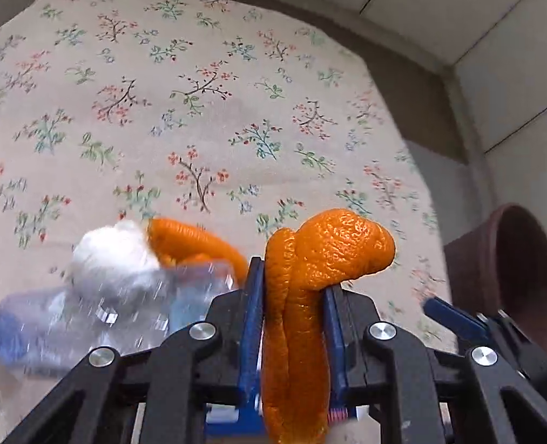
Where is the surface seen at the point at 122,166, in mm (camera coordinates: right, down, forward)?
(-125, -43, 252)

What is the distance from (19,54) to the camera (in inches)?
9.47

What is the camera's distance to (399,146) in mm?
392

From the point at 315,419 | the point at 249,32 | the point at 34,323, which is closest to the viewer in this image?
the point at 315,419

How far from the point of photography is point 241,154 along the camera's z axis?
0.30m

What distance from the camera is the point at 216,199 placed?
0.28m

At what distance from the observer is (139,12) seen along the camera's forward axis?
0.32 meters

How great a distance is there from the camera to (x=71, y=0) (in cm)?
28.8

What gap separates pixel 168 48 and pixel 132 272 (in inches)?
9.70

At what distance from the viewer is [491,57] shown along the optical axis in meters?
0.78

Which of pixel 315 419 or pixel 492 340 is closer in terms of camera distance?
pixel 315 419

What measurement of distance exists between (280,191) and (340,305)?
215mm

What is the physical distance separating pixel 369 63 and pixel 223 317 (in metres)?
0.98

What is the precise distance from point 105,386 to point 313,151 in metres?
0.30

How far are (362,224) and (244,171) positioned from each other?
194 millimetres

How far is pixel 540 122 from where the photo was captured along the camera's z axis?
611mm

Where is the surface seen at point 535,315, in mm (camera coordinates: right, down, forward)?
(445, 177, 429)

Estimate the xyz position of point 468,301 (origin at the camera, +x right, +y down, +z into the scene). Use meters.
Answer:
(0.245, 0.108, 0.365)

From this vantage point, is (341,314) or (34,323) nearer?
(341,314)

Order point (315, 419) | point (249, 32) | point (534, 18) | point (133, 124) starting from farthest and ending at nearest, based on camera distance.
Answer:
point (534, 18), point (249, 32), point (133, 124), point (315, 419)

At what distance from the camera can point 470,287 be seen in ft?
1.20

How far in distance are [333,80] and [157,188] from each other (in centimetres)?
26.4

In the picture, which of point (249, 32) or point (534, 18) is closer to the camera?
point (249, 32)
